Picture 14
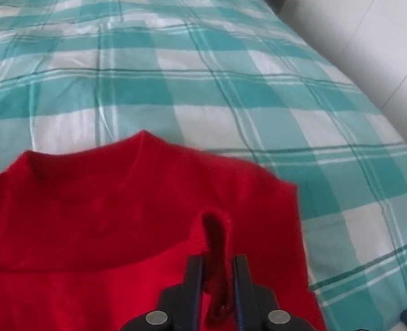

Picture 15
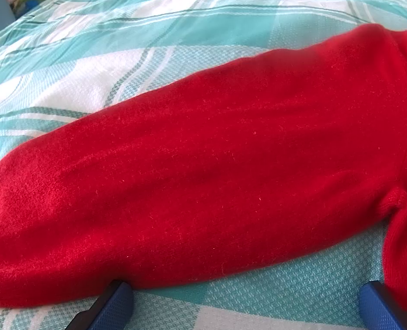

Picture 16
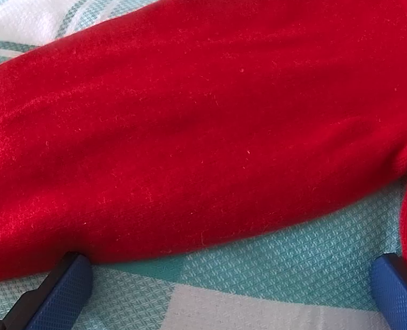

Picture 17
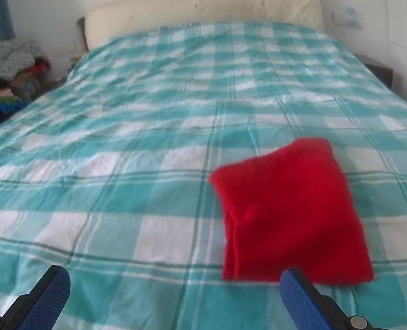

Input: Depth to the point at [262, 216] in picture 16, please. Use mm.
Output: ~98 millimetres
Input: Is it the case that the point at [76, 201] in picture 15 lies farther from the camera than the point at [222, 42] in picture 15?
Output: no
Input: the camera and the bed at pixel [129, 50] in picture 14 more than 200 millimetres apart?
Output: yes
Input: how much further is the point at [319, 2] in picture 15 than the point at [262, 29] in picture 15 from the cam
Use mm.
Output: ~40 millimetres
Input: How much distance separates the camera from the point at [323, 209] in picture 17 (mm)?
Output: ~294 millimetres
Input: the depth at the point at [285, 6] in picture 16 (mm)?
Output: ~141 millimetres
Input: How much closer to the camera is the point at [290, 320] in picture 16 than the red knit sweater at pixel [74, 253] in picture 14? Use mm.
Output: 124 millimetres
